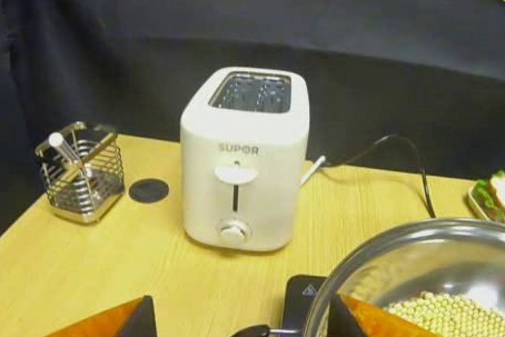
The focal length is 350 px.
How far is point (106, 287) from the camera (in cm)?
30.3
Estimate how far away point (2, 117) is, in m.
0.586
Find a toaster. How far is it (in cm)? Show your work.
Pixel: (249, 110)
Edge pixels: (182, 154), (303, 163)
Span in the image = √((303 - 182)² + (163 - 154)²) = 121 px
Real span ≈ 11.1 cm
Distance = focal length × real span / span in the image = 350 × 11.1 / 121 = 32.1 cm
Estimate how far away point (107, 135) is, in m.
0.398
